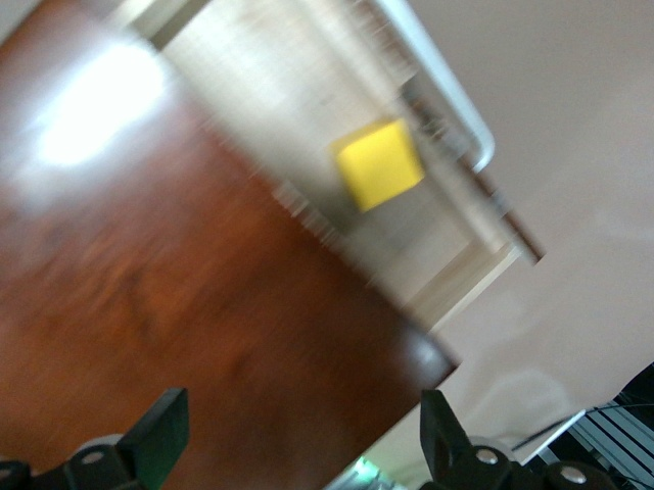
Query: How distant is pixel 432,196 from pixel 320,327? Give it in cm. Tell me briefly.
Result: Around 15.7 centimetres.
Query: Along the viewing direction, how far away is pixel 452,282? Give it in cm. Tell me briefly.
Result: It's 35.8 centimetres away.
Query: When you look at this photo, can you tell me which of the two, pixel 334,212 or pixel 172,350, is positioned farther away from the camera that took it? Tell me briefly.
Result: Pixel 334,212, I'd say.
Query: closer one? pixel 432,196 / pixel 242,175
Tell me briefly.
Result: Pixel 242,175 is nearer.
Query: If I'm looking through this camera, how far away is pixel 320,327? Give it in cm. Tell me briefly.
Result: The depth is 27.3 centimetres.
